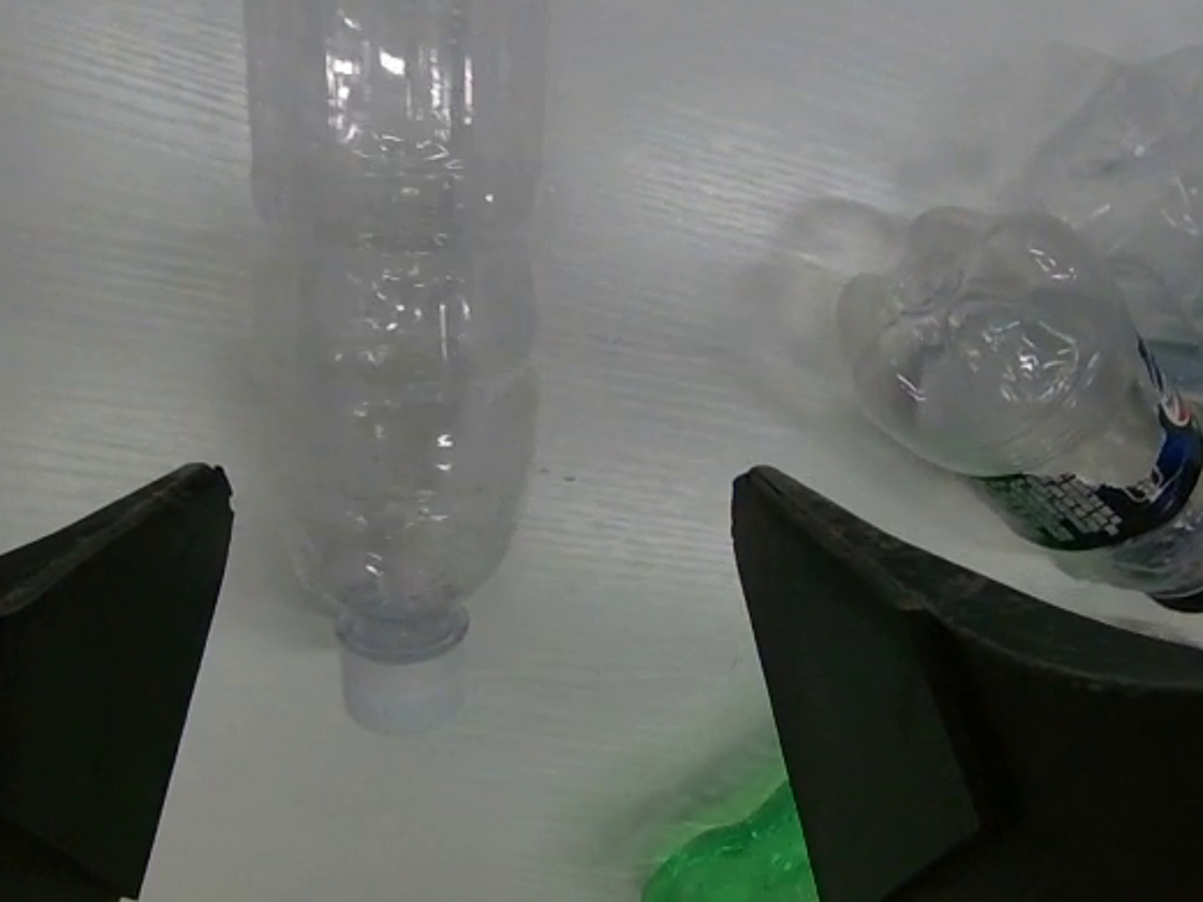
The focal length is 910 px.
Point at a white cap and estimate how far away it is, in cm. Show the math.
Location: (401, 699)
Edge pixels: (343, 693), (463, 686)
Apparent span = √((463 − 343)² + (693 − 686)²) = 120 px
True span ≈ 3.4 cm
Depth = focal length × true span / apparent span = 910 × 3.4 / 120 = 25.8 cm
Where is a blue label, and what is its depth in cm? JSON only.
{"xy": [1063, 514], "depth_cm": 22.3}
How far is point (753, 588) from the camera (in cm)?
14.3
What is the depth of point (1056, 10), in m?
0.25
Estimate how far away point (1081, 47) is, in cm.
25.3
